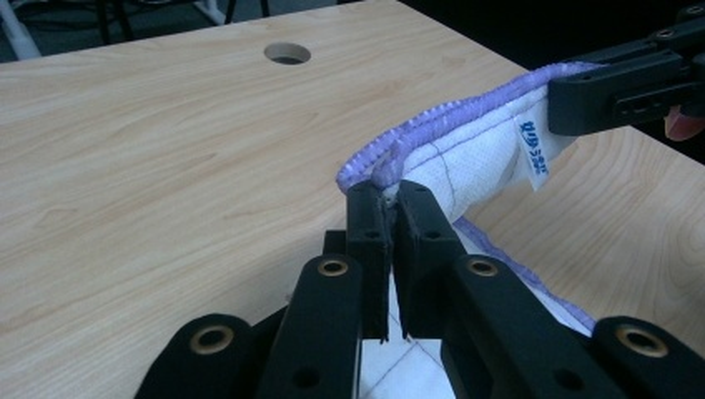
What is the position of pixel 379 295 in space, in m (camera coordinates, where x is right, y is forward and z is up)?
(0.006, 0.077, -0.020)

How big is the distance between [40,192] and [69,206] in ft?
0.08

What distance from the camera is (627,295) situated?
0.24 m

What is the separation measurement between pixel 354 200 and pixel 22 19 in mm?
2072

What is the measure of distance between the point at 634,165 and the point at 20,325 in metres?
0.47

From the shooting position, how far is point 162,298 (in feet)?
0.62

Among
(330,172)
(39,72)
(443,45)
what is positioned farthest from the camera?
(443,45)

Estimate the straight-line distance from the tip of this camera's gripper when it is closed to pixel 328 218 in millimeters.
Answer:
132

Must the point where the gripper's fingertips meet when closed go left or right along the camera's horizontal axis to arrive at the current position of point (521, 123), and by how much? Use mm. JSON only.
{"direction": "right", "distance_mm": 52}

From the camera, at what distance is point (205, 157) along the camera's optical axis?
264mm

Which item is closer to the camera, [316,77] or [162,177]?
[162,177]

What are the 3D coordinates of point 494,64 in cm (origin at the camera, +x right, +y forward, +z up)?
(17.7, 44.8, 17.0)

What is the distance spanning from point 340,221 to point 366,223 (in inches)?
6.35

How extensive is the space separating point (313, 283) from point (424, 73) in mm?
380

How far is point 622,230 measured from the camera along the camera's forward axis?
0.28 meters

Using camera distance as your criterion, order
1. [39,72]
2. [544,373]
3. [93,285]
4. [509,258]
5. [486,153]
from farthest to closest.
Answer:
[39,72]
[509,258]
[93,285]
[486,153]
[544,373]

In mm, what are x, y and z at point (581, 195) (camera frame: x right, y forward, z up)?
(191, 300, 4)

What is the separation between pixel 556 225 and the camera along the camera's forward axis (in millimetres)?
271

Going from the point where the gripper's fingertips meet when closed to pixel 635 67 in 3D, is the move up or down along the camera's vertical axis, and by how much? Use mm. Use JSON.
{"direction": "up", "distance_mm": 54}

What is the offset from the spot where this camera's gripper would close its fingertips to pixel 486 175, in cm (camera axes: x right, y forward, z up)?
(3.2, 0.0, 1.5)

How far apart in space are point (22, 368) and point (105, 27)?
1252mm

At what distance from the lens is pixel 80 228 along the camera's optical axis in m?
0.21

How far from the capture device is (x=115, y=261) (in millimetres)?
199

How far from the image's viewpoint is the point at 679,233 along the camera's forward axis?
0.29 metres

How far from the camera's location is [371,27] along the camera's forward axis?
46.3 centimetres

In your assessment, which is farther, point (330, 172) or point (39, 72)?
point (39, 72)

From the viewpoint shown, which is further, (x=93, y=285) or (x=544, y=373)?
(x=93, y=285)
